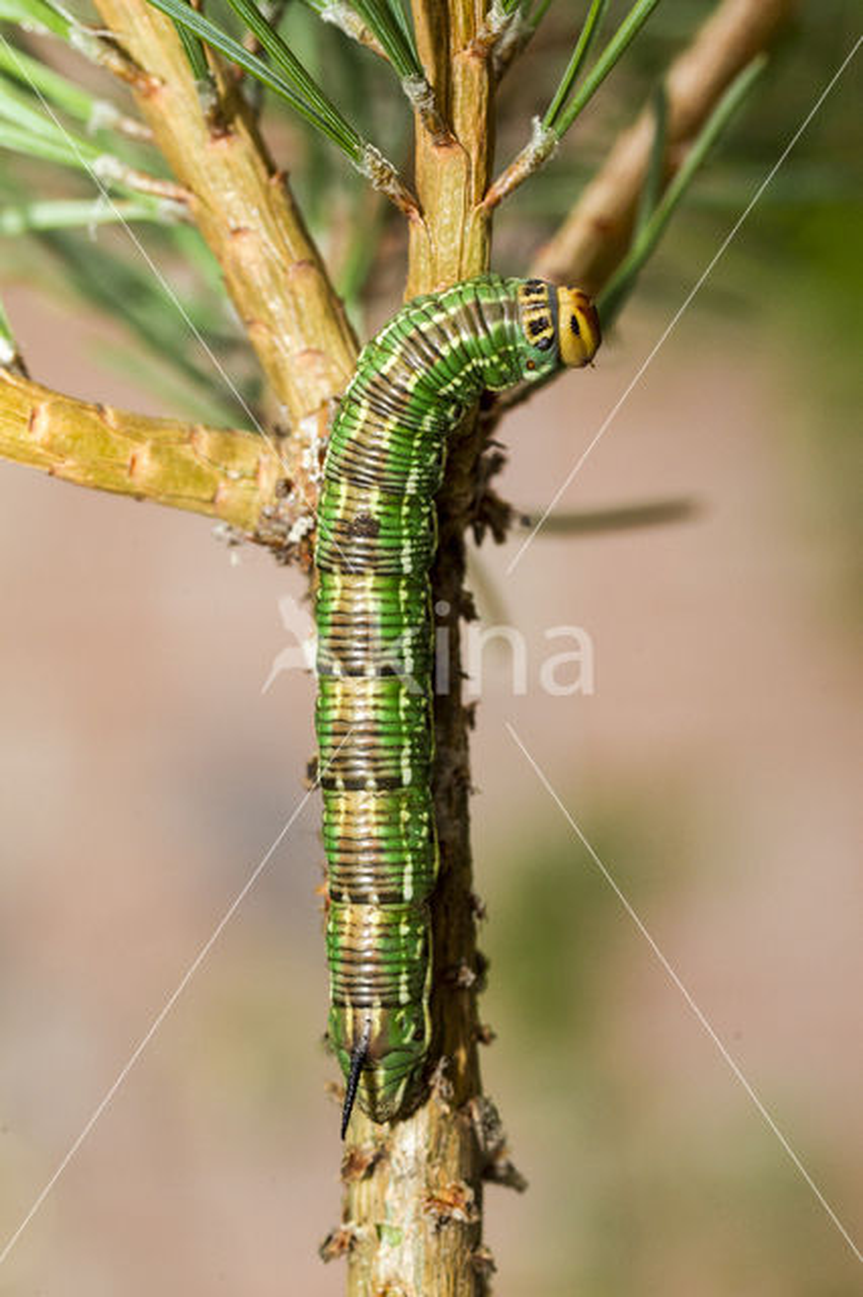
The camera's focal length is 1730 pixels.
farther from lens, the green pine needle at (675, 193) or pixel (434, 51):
The green pine needle at (675, 193)
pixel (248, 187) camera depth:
12 cm
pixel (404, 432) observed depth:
11 cm
